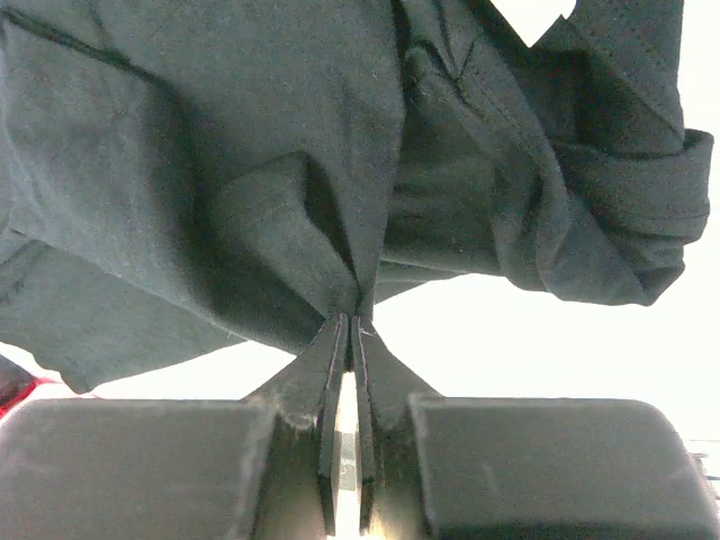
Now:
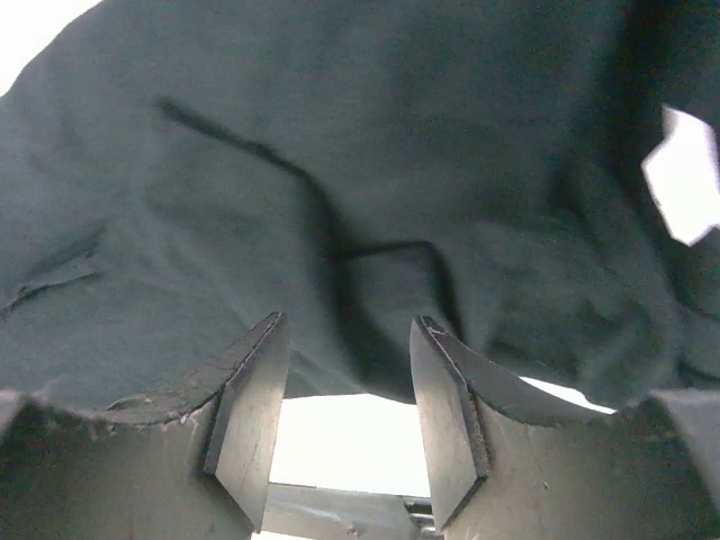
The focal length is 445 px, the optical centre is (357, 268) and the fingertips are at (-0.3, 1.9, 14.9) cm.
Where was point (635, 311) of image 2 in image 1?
[527, 164]
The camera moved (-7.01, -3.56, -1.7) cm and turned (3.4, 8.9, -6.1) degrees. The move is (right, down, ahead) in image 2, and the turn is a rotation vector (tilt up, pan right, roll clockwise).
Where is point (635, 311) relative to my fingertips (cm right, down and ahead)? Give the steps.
In image 1: (527, 164)
Lens distortion: small
With the camera's turn undone = (527, 164) rotated by (-3.4, -8.9, 6.1) degrees = (458, 210)
Disparity in x = 458 - 635 = -177 px
Pixels from centre = 458 - 357 = 101 px
Depth = (focal length · move right - pixels from centre · move ahead) / disparity = (445 · (-7.01) - 101 · (-1.7)) / (-177) = (-3119.45 - (-171.7)) / (-177) = -2947.75 / (-177) = 16.7 cm
Right of the camera ≈ 10.6 cm
Down from the camera ≈ 1.6 cm
Offset = (right, down, depth) - fingertips = (10.6, 1.6, 16.7) - (-0.3, 1.9, 14.9) = (10.9, -0.3, 1.8) cm
Is that point where the fingertips would close? no
